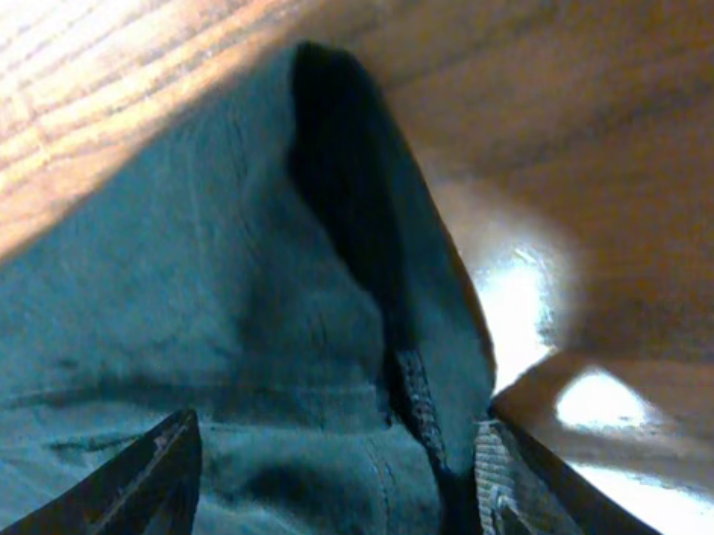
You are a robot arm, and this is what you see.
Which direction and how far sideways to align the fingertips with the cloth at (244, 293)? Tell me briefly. About 2.0 centimetres left.
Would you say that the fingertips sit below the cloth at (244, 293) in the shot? Yes.
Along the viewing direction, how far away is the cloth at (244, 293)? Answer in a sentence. Its depth is about 10.6 centimetres.
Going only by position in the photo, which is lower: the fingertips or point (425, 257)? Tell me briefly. The fingertips are lower in the photo.
